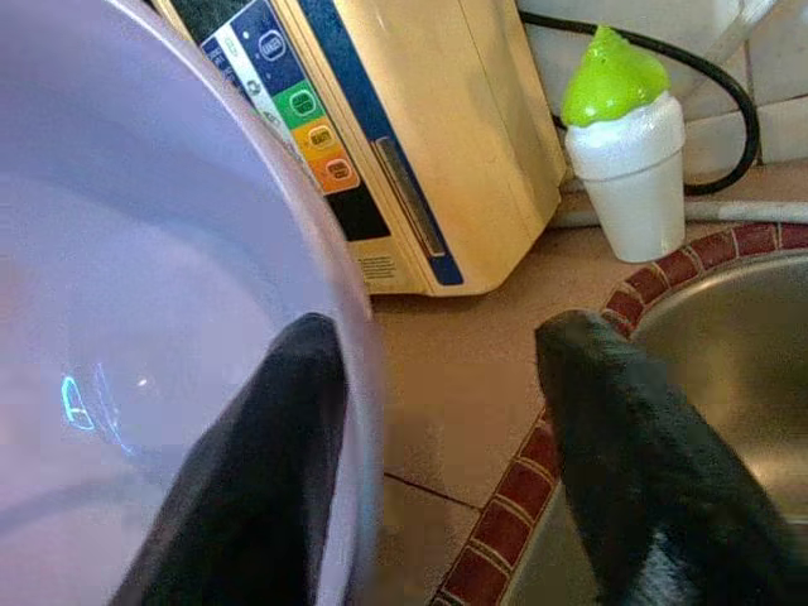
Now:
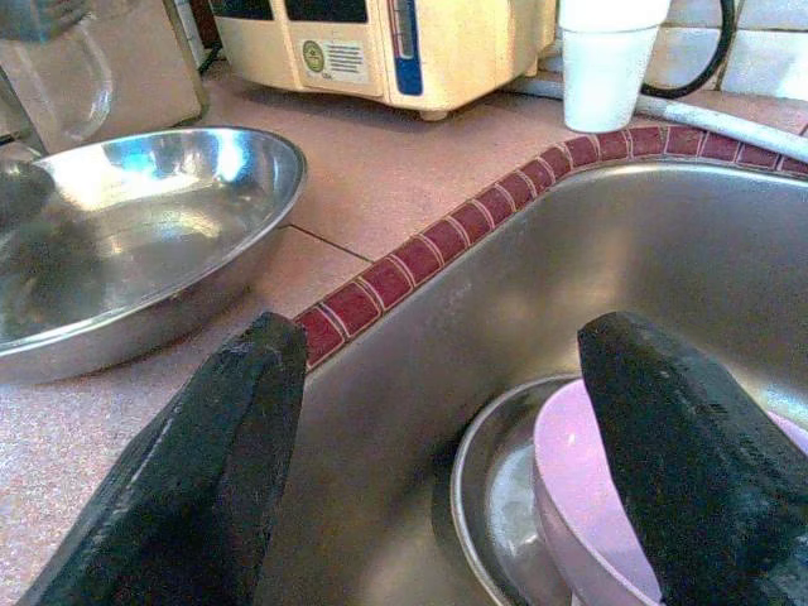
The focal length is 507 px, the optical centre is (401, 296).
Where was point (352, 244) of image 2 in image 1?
[450, 484]
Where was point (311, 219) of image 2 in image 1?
[397, 458]
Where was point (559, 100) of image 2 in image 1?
[598, 227]
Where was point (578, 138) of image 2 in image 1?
[638, 271]
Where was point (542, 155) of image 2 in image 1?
[608, 306]
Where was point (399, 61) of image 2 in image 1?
[432, 259]
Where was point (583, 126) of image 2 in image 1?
[639, 258]
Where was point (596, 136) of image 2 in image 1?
[656, 264]
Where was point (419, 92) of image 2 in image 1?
[460, 281]
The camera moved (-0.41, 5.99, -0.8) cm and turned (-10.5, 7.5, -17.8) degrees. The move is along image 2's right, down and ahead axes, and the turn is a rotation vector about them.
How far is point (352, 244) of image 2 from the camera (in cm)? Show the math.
Same point in image 1: (450, 484)
Lens distortion: small
With the camera's turn undone = (450, 484) rotated by (10.5, -7.5, 17.8) degrees = (341, 381)
Parallax in y = 381 - 244 = 137 px
Pixels from centre = 381 - 296 = 85 px
Depth = (focal length * move down - pixels from centre * move ahead) / parallax = (507 * 5.99 - 85 * (-0.8)) / 137 = (3036.93 - (-68)) / 137 = 3104.93 / 137 = 22.7 cm
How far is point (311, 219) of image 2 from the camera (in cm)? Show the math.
Same point in image 1: (397, 458)
Lens distortion: small
With the camera's turn undone = (397, 458) rotated by (10.5, -7.5, 17.8) degrees = (298, 344)
Parallax in y = 344 - 219 = 125 px
Pixels from centre = 344 - 296 = 48 px
Depth = (focal length * move down - pixels from centre * move ahead) / parallax = (507 * 5.99 - 48 * (-0.8)) / 125 = (3036.93 - (-38.4)) / 125 = 3075.33 / 125 = 24.6 cm
